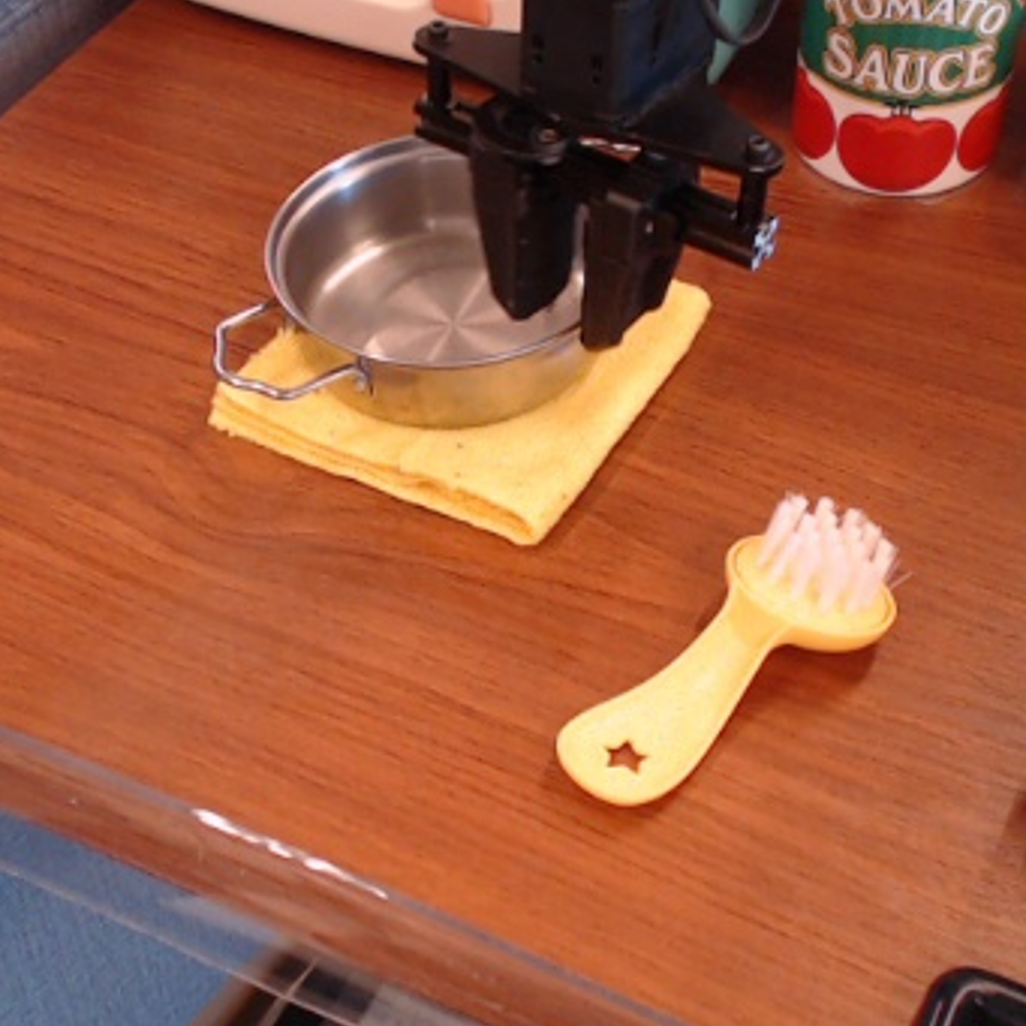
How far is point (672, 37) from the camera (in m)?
0.429
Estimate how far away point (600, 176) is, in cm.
44.2
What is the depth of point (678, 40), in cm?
43.2
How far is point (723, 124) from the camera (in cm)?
42.4
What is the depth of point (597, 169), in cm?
44.2
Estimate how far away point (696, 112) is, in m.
0.428
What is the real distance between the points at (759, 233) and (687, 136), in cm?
2.8
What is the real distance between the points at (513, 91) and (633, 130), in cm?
3.4
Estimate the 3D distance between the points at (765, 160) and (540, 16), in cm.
6.2
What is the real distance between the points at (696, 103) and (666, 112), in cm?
0.9
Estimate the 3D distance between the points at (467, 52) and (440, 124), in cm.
2.4
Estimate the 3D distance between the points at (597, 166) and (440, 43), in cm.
5.0
